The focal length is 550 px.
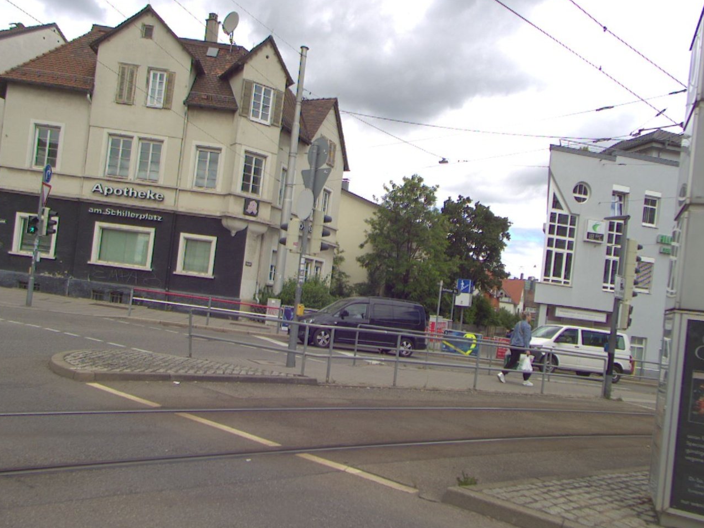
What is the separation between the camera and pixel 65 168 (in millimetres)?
23904

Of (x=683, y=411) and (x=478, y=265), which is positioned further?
(x=478, y=265)

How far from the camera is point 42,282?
77.2 feet

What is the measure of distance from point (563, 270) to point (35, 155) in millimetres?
25213

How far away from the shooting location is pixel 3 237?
2354 cm

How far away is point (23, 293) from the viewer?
2146cm

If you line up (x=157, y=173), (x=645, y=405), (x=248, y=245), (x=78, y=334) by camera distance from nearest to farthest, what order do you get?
(x=78, y=334) → (x=645, y=405) → (x=248, y=245) → (x=157, y=173)

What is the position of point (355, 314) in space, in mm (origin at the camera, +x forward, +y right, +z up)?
(19365, 100, -1750)

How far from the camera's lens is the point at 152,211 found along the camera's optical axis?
945 inches

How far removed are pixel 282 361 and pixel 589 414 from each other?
5.79 meters

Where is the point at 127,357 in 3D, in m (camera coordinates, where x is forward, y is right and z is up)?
(7.94, -3.33, -1.33)

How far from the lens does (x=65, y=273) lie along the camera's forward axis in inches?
933

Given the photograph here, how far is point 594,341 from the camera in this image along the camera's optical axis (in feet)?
75.9

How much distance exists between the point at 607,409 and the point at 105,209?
2120 centimetres

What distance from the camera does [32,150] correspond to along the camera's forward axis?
2386 cm

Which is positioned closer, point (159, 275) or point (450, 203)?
point (159, 275)

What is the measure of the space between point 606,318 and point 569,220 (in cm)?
523

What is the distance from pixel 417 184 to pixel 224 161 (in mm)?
16513

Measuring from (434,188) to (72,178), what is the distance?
2309cm

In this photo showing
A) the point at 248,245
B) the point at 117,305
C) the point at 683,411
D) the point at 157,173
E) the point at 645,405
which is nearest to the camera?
the point at 683,411

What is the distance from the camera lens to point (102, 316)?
666 inches

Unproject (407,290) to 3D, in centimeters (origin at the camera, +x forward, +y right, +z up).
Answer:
(3667, 371, -174)

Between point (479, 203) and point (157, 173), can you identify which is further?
point (479, 203)
